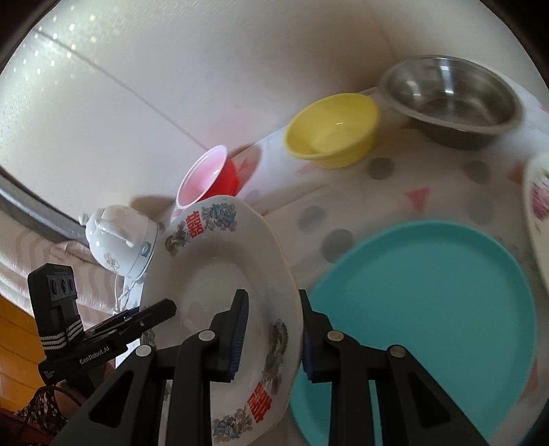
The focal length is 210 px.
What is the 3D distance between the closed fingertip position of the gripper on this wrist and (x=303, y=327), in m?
0.050

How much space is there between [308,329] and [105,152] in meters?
0.453

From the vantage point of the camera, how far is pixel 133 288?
0.402 meters

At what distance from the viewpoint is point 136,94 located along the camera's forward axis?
0.230 metres

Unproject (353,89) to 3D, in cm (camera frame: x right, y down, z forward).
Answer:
(13.7, -24.0, 26.3)

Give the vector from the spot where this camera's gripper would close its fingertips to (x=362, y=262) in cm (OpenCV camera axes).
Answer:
(7.0, -1.7, 2.2)

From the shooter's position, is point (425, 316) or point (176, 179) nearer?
point (425, 316)

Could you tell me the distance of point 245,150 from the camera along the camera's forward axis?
339 mm

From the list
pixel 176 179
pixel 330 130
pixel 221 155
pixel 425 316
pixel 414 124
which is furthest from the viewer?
pixel 176 179

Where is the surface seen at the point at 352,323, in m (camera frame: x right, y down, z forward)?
(0.061, 0.064, 0.139)

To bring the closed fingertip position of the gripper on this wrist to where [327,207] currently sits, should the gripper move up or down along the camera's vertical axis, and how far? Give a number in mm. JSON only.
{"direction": "up", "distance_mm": 64}

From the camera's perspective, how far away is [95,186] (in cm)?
35.4

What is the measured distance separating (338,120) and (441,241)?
0.601ft

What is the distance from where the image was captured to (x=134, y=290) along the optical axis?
1.289ft

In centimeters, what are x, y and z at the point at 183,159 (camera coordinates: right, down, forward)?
(-16.1, -14.4, 35.3)

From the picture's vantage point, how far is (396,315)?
0.127 metres

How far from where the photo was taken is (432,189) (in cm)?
13.4

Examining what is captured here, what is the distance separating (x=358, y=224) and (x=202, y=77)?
0.294 m

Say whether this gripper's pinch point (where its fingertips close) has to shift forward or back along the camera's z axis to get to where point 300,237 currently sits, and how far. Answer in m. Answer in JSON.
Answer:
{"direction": "forward", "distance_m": 0.068}

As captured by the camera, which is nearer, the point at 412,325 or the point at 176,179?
the point at 412,325

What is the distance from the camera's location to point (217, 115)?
0.294 metres

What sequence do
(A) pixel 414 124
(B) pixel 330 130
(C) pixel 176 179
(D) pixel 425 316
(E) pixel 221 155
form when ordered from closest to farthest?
(D) pixel 425 316 → (A) pixel 414 124 → (B) pixel 330 130 → (E) pixel 221 155 → (C) pixel 176 179

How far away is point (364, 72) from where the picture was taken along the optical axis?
236mm

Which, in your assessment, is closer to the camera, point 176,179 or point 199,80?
point 199,80

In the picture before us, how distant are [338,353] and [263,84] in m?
0.337

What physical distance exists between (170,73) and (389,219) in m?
0.345

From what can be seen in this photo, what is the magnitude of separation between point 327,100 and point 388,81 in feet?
0.266
